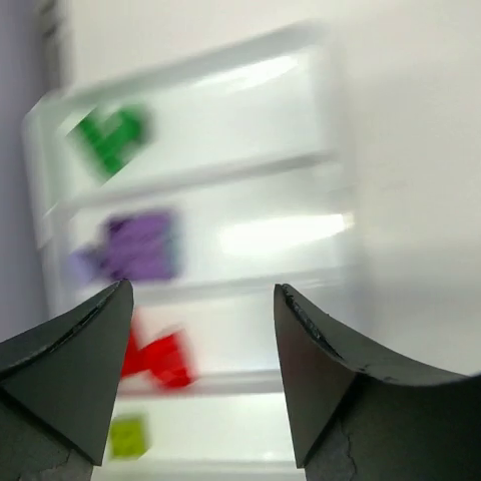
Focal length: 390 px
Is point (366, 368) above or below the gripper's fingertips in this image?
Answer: below
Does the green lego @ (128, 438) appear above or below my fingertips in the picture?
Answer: below
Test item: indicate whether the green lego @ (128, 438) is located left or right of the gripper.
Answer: left
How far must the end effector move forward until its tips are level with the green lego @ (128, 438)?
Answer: approx. 10 mm
